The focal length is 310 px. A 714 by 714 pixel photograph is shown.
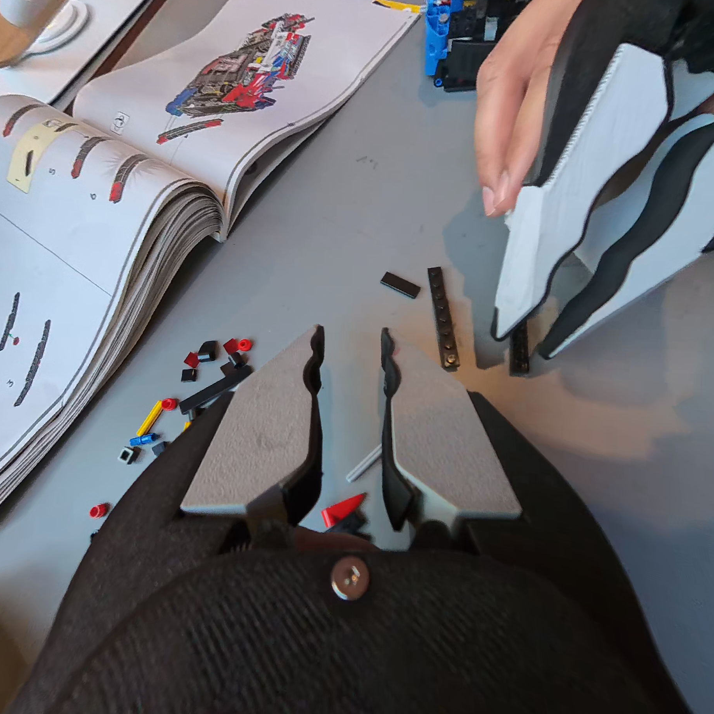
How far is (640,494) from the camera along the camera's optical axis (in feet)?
0.475

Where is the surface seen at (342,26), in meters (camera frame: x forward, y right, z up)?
(0.278, -0.013, 0.292)

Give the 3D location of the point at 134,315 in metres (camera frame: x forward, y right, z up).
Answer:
(0.194, -0.138, 0.026)

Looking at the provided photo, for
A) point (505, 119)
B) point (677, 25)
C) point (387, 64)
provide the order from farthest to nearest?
point (387, 64), point (505, 119), point (677, 25)

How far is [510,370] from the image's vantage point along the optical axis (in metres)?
0.170

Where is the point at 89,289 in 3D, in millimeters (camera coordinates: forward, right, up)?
(191, -164, 42)

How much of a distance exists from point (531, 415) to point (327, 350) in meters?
0.116

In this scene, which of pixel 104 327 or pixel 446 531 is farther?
pixel 104 327

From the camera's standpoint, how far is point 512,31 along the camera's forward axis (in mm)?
132

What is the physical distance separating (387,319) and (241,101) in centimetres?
21.5

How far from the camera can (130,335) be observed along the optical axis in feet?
0.655

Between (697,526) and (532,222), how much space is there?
5.94 inches

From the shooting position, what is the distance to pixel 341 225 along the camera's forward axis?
0.216 meters

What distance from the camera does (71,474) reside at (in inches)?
7.41

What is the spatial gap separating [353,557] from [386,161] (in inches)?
9.76

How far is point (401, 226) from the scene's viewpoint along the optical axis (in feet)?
0.685

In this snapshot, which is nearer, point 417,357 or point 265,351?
point 417,357

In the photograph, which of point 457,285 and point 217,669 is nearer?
point 217,669

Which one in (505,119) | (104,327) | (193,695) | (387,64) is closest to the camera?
(193,695)

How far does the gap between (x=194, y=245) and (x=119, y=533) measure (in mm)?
195

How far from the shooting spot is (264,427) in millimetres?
82

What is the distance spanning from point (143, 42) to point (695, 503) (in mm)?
565

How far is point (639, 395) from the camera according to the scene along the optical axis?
0.516 feet
